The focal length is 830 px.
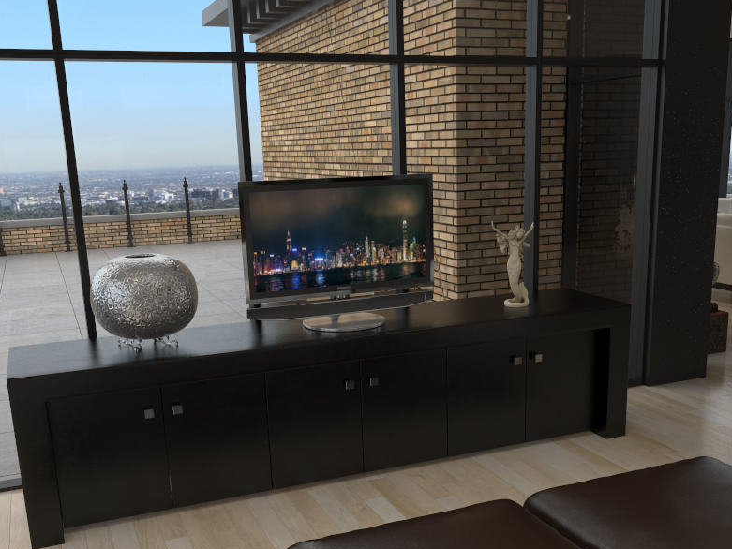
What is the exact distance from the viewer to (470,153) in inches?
188

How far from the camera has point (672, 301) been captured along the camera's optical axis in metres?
5.34

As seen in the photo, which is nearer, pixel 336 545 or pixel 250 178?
pixel 336 545

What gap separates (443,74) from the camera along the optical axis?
15.3 feet

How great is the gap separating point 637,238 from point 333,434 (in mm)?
2545

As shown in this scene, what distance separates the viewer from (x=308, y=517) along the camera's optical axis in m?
3.59

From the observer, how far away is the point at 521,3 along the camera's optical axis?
478 centimetres

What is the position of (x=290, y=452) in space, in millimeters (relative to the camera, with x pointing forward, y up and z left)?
(3842, -839, 358)

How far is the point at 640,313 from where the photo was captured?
5370 mm

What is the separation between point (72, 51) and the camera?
3.91m

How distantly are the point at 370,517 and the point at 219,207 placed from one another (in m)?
1.76

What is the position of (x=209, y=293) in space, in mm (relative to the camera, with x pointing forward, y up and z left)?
(4326, -103, 810)

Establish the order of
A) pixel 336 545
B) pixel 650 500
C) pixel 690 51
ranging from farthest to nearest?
pixel 690 51 → pixel 650 500 → pixel 336 545

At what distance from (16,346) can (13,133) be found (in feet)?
3.25

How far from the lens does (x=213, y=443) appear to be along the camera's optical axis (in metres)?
3.70

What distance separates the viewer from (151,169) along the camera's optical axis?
4149 mm

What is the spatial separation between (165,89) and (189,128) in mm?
210

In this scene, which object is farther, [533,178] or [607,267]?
[607,267]

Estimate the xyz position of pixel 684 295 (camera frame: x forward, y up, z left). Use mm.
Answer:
(5370, -137, -2084)

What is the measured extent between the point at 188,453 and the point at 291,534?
61 cm

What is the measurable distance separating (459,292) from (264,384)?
1554mm

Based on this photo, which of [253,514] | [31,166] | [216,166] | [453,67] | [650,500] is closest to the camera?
[650,500]

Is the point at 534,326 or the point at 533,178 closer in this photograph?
the point at 534,326
